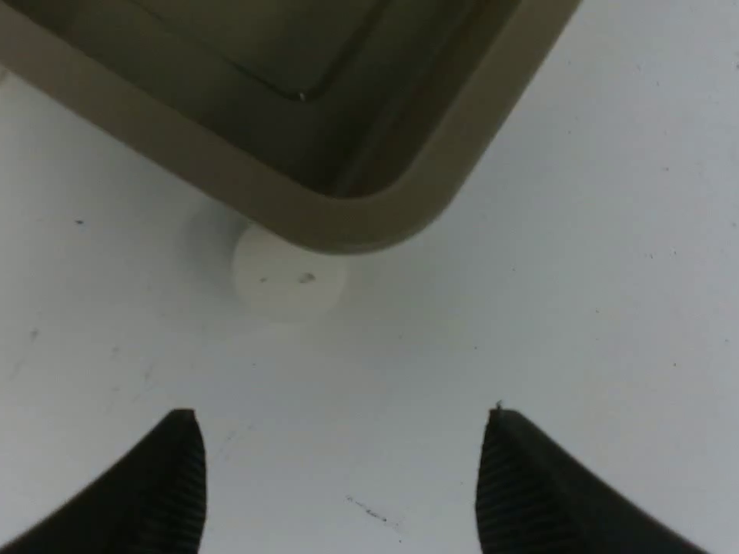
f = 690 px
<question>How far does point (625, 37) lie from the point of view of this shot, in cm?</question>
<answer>29.8</answer>
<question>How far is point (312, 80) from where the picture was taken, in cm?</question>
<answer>27.9</answer>
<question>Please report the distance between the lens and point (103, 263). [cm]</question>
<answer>25.5</answer>
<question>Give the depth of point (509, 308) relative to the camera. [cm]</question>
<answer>26.6</answer>
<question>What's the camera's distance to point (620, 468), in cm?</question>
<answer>25.7</answer>
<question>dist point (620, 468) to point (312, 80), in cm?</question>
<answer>18.7</answer>
